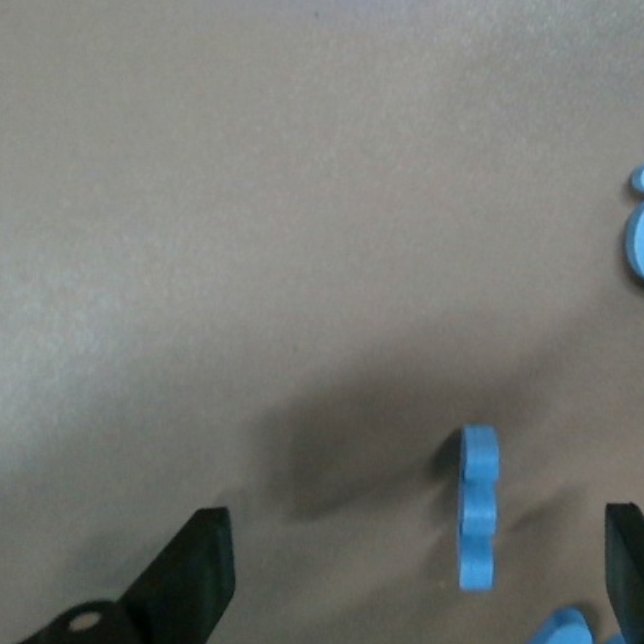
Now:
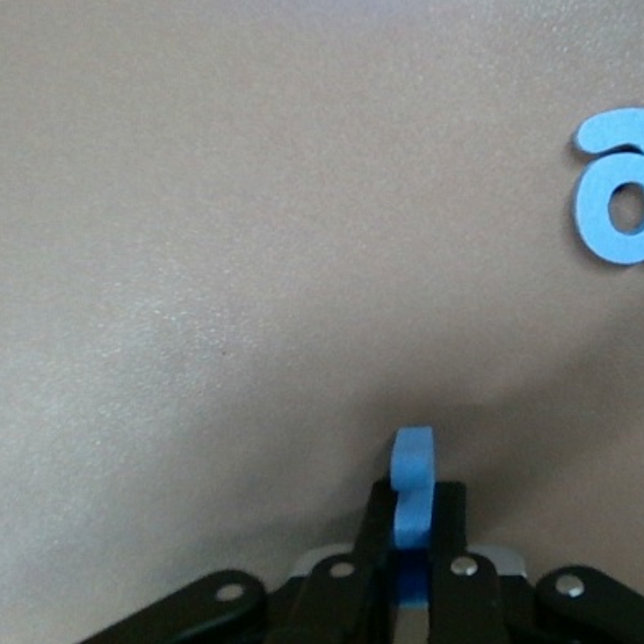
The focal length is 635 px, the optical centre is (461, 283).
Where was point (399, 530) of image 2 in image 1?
[468, 517]
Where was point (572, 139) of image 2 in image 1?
[632, 179]
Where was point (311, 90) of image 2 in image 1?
[402, 115]
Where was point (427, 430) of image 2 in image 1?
[484, 430]
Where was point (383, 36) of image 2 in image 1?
[472, 73]
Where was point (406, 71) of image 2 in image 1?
[490, 106]
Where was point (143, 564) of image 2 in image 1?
hidden
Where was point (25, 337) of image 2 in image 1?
[97, 326]
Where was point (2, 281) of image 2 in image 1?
[80, 271]
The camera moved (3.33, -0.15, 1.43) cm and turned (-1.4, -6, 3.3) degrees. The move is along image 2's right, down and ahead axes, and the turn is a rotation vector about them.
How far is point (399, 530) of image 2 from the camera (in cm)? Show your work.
Same point in image 1: (468, 517)
Lens distortion: small
Without the rotation = (468, 517) rotated by (1.4, 6, -3.3) degrees = (547, 499)
Shift in x = 547 - 399 = 148 px
Pixels from centre = 547 - 461 = 86 px
Depth = (focal length · move right - pixels from centre · move ahead) / shift = (635 · 3.33 - 86 · 1.43) / 148 = (2114.55 - 122.98) / 148 = 1991.57 / 148 = 13.5 cm
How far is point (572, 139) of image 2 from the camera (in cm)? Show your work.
Same point in image 1: (632, 179)
Lens distortion: small
Without the rotation = (632, 179) rotated by (1.4, 6, -3.3) degrees = (700, 147)
Shift in x = 700 - 572 = 128 px
Pixels from centre = 700 - 461 = 239 px
Depth = (focal length · move right - pixels from centre · move ahead) / shift = (635 · 3.33 - 239 · 1.43) / 128 = (2114.55 - 341.77) / 128 = 1772.78 / 128 = 13.8 cm
